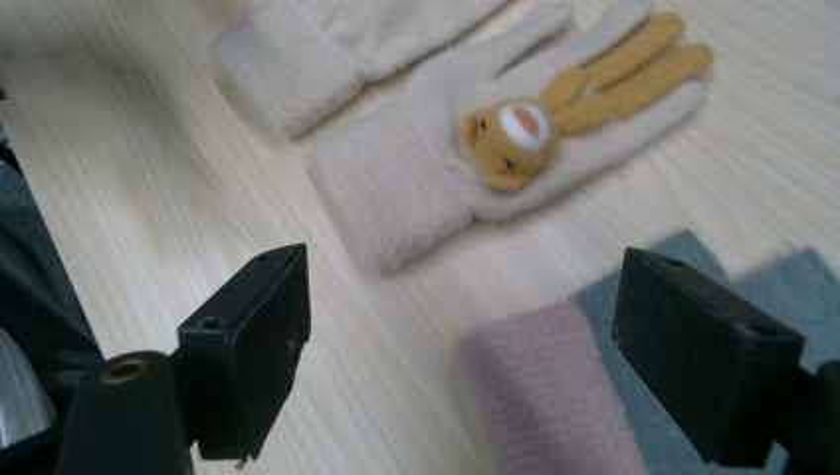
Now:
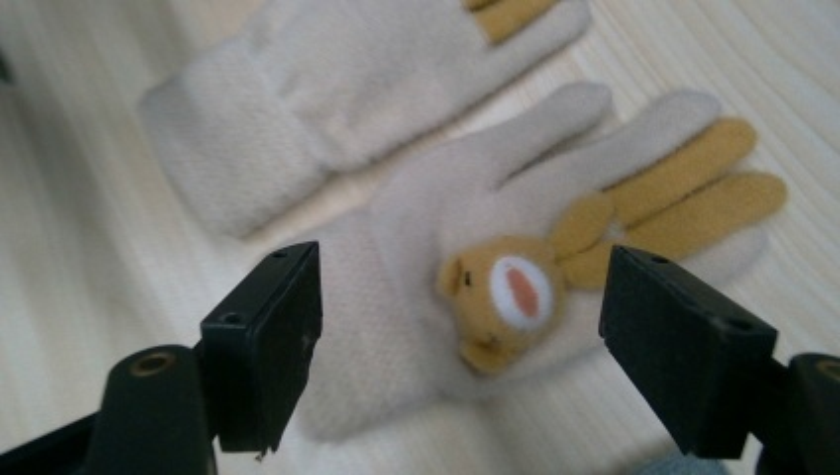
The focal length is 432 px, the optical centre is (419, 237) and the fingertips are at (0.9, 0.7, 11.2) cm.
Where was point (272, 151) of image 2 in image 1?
[320, 67]
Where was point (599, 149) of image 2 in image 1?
[569, 44]
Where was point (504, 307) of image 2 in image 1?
[512, 131]
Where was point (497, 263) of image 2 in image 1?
[504, 107]
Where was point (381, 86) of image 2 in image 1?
[398, 16]
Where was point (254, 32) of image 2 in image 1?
out of view
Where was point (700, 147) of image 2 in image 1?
[644, 32]
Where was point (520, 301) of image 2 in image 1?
[524, 124]
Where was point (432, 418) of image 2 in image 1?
[468, 249]
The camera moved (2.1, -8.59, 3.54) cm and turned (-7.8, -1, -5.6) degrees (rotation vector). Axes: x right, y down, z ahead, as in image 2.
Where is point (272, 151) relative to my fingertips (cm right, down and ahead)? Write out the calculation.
In image 1: (320, 67)
Lens distortion: small
Without the rotation = (320, 67) rotated by (7.8, 1, 5.6) degrees = (343, -14)
Parallax in y = -14 − 151 = -165 px
Pixels from centre = -14 − 237 = -251 px
Depth = (focal length × move down − pixels from centre × move ahead) / parallax = (432 × (-8.59) − (-251) × 3.54) / (-165) = (-3710.88 − (-888.54)) / (-165) = -2822.34 / (-165) = 17.1 cm
Right of the camera = (x − centre x) × depth / focal length = (272 − 419) × 17.1 / 432 = -5.8 cm
Down from the camera = (y − centre y) × depth / focal length = (151 − 237) × 17.1 / 432 = -3.4 cm
Offset = (right, down, depth) − fingertips = (-5.8, -3.4, 17.1) − (0.9, 0.7, 11.2) = (-6.7, -4.1, 5.9) cm
Would closing now pinch that exact spot? no
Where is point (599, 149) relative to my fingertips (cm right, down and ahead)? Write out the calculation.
In image 1: (569, 44)
Lens distortion: small
Without the rotation = (569, 44) rotated by (7.8, 1, 5.6) degrees = (611, -15)
Parallax in y = -15 − 149 = -164 px
Pixels from centre = -15 − 237 = -252 px
Depth = (focal length × move down − pixels from centre × move ahead) / parallax = (432 × (-8.59) − (-252) × 3.54) / (-164) = (-3710.88 − (-892.08)) / (-164) = -2818.8 / (-164) = 17.2 cm
Right of the camera = (x − centre x) × depth / focal length = (599 − 419) × 17.2 / 432 = 7.2 cm
Down from the camera = (y − centre y) × depth / focal length = (149 − 237) × 17.2 / 432 = -3.5 cm
Offset = (right, down, depth) − fingertips = (7.2, -3.5, 17.2) − (0.9, 0.7, 11.2) = (6.3, -4.2, 6.0) cm
Would closing now pinch that exact spot? no
